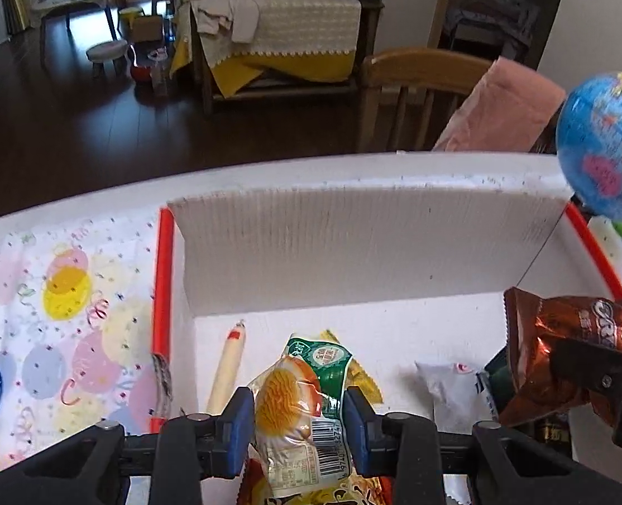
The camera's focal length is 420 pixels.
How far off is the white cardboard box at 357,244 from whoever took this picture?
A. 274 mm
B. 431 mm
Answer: A.
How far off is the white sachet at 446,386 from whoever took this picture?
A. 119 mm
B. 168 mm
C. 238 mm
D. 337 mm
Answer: C.
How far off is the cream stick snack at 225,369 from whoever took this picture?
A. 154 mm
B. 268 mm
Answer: B.
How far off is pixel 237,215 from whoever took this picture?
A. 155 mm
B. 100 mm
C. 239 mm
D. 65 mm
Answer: C.
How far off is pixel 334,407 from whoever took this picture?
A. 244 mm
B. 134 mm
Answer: B.
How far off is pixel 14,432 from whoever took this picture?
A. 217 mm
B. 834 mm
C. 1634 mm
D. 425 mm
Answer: A.
